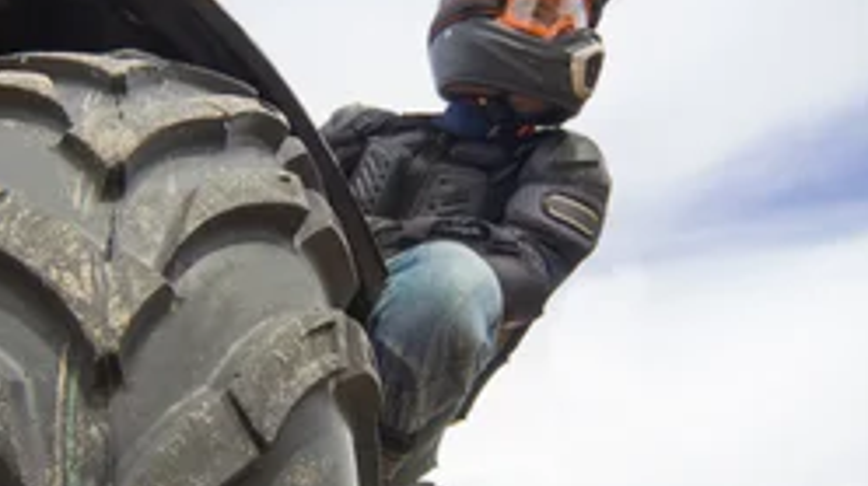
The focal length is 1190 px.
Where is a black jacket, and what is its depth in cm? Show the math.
Pixel: (477, 194)
Endpoints: (323, 134), (600, 236)
Apparent size = √((600 − 323)² + (236 − 134)²) = 295 px
Physical size ≈ 42.4 cm
Distance from the camera = focal length × physical size ÷ apparent size = 1190 × 42.4 ÷ 295 = 171.0 cm
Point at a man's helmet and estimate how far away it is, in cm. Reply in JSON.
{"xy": [537, 12], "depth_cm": 176.8}
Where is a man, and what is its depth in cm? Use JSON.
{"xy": [484, 173], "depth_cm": 173.9}
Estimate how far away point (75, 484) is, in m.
0.610
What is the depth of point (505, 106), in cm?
174.5
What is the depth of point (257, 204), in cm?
70.9
